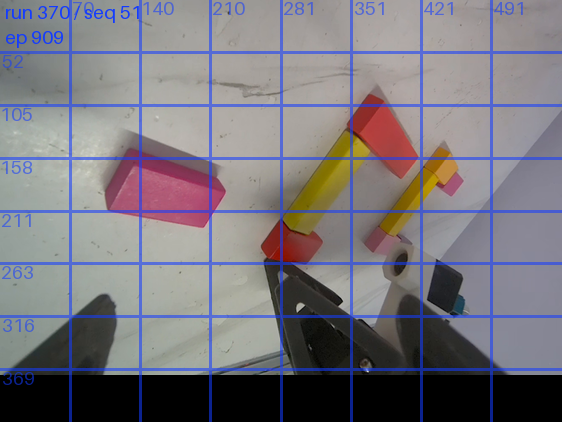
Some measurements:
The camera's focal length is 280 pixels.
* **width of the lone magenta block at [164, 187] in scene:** 3.1cm
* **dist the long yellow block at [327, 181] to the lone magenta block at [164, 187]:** 13.3cm
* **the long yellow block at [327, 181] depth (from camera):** 23.1cm
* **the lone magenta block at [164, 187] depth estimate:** 15.1cm
